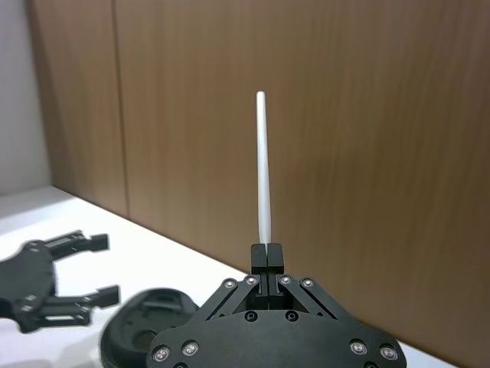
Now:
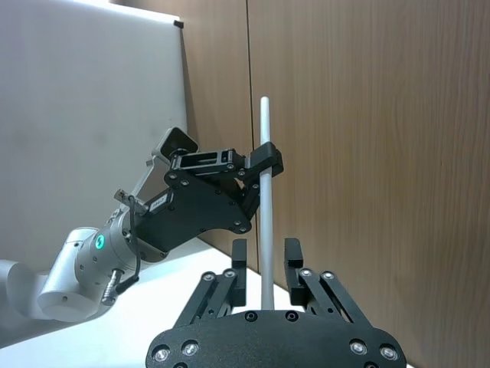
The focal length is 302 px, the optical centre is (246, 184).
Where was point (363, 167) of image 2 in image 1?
[231, 100]
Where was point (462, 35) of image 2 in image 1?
out of view
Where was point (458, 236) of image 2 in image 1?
[308, 164]
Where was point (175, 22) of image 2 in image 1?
out of view
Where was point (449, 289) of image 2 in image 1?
[299, 211]
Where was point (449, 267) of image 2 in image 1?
[300, 192]
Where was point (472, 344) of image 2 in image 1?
[312, 254]
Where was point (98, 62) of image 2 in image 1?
out of view
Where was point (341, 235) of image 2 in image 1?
[210, 170]
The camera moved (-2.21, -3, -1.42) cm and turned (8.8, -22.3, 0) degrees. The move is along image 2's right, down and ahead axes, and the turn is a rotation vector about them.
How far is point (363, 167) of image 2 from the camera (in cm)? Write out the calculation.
Same point in image 1: (231, 100)
Lens distortion: small
With the camera's turn undone = (231, 100) rotated by (-8.8, 22.3, 0) degrees = (351, 145)
Parallax in y = 145 - 167 = -22 px
Pixels from centre = 145 - 184 = -39 px
Depth = (focal length * move down - pixels from centre * move ahead) / parallax = (302 * (-3) - (-39) * (-1.42)) / (-22) = (-906 - 55.38) / (-22) = -961.38 / (-22) = 43.7 cm
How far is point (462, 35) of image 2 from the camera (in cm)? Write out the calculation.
Same point in image 1: out of view, so can't triangulate
Estimated depth: about 31.6 cm
